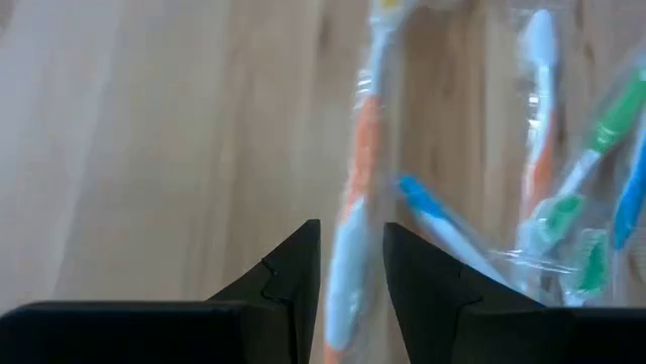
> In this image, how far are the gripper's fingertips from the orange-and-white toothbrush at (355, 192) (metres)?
0.041
